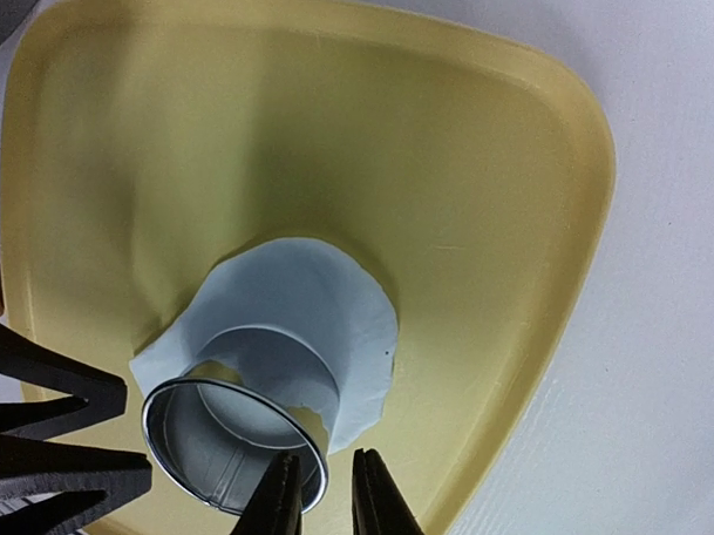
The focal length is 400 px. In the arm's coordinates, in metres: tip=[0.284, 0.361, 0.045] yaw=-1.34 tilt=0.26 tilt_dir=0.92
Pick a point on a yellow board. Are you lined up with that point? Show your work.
Yellow board: at (187, 128)
Where the gripper would land: (357, 380)
Gap right in the image: about -0.058 m
Gap up in the image: about 0.085 m
Image right, in the arm's axes = (cos(yaw), sin(yaw)) = (cos(-1.34), sin(-1.34)) = (0.229, -0.973)
Image up, in the arm's axes = (-sin(yaw), cos(yaw)) = (0.973, 0.229)
Move = gap right * image right + gap up * image up = -0.058 * (0.229, -0.973) + 0.085 * (0.973, 0.229) = (0.069, 0.076) m
Goal = tip + move = (0.284, 0.361) + (0.069, 0.076) = (0.353, 0.437) m
Distance to move = sqrt(0.069^2 + 0.076^2) = 0.103 m
Lined up (within 0.02 m)? 0.103 >= 0.02, so no
